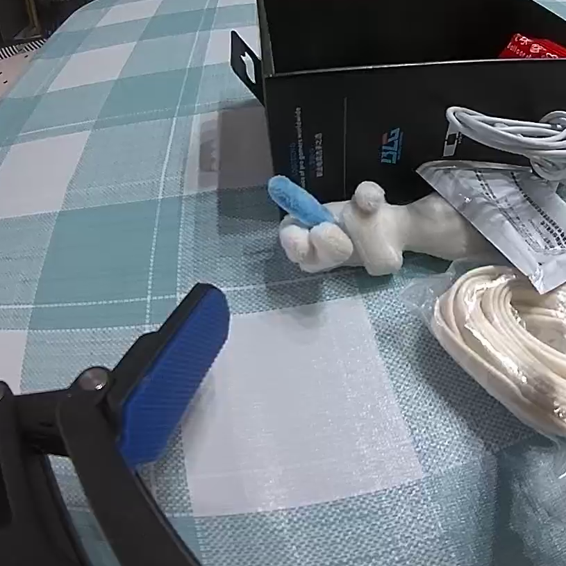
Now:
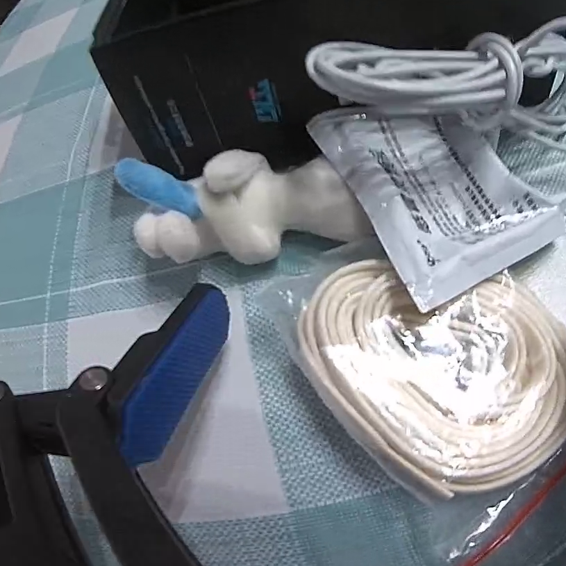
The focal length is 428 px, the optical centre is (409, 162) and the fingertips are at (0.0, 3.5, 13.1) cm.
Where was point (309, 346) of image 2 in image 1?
[450, 328]
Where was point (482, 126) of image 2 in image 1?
[553, 178]
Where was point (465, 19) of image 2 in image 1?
[534, 99]
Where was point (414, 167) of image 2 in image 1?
[504, 206]
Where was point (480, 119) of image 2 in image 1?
[554, 172]
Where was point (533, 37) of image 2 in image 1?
out of view
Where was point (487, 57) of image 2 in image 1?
[559, 128]
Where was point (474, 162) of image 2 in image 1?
[546, 204]
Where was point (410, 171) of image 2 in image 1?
[501, 208]
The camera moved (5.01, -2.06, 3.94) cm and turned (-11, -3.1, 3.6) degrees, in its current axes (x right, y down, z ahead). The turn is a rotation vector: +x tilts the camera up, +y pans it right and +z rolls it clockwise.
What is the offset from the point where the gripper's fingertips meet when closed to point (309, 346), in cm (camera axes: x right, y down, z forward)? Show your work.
Same point in image 1: (450, 328)
Lens distortion: significant, but it mostly cancels in the depth
Corrected for the turn = (450, 328) rotated by (11, 3.1, -3.6) degrees = (478, 236)
Shift in x = 478 - 309 = 169 px
Pixels from centre = 478 - 409 = 69 px
Depth = (focal length * move right - pixels from centre * move ahead) / shift = (428 * 5.01 - 69 * 3.94) / 169 = (2144.28 - 271.86) / 169 = 1872.42 / 169 = 11.1 cm
Right of the camera ~ -2.8 cm
Down from the camera ~ 5.2 cm
Offset = (right, down, depth) - fingertips = (-2.8, 5.2, 11.1) - (0.0, 3.5, 13.1) = (-2.8, 1.7, -2.0) cm
Between the fingers? maybe
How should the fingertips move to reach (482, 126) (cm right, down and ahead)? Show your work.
Same point in image 1: (553, 178)
Lens distortion: small
Corrected for the turn = (553, 178) rotated by (11, 3.1, -3.6) degrees = (580, 85)
Shift in x = 580 - 482 = 98 px
Pixels from centre = 580 - 409 = 171 px
Depth = (focal length * move right - pixels from centre * move ahead) / shift = (428 * 5.01 - 171 * 3.94) / 98 = (2144.28 - 673.74) / 98 = 1470.54 / 98 = 15.0 cm
Right of the camera = (x - centre x) * depth / focal length = (482 - 409) * 15.0 / 428 = 2.6 cm
Down from the camera = (y - centre y) * depth / focal length = (126 - 162) * 15.0 / 428 = -1.3 cm
Offset = (right, down, depth) - fingertips = (2.6, -1.3, 15.0) - (0.0, 3.5, 13.1) = (2.6, -4.8, 1.9) cm
Between the fingers? no
